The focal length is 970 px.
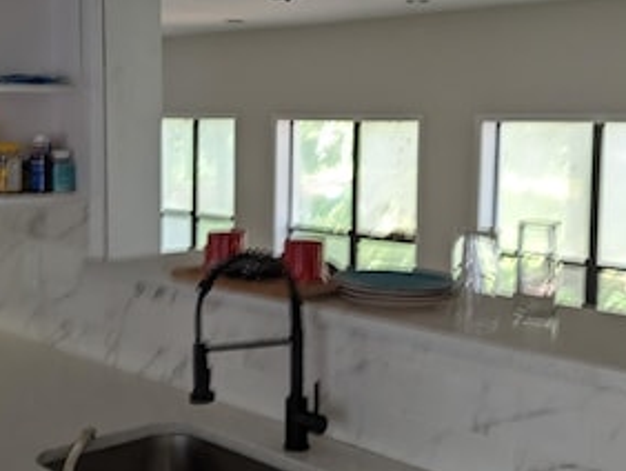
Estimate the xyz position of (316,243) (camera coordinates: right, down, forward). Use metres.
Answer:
(0.01, 0.02, 2.33)

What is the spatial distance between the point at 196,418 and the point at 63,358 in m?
0.69

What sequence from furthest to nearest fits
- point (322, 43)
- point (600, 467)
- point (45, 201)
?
point (322, 43) → point (45, 201) → point (600, 467)

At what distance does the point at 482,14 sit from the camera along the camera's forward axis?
22.2ft

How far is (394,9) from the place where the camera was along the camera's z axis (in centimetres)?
685

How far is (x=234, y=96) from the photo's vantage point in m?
8.67

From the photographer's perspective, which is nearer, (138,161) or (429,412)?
(429,412)

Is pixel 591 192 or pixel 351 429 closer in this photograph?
pixel 351 429

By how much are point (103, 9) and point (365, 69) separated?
507 centimetres

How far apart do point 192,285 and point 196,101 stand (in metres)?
6.81

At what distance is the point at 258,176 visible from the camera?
27.9 feet

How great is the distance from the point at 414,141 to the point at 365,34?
0.94 meters

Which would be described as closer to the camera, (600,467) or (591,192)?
(600,467)

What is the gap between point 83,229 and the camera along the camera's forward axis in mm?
2765

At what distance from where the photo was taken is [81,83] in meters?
2.73

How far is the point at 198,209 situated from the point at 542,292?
7646 mm

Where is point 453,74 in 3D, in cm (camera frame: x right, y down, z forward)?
(101, -116, 698)

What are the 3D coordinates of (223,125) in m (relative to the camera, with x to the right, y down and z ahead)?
(-0.83, -1.02, 8.94)

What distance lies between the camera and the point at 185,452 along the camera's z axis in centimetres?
217

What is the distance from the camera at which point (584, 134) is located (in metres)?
6.50

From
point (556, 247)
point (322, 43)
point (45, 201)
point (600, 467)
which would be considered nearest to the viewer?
point (600, 467)

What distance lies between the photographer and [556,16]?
6.39 meters

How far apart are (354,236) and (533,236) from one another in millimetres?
6133
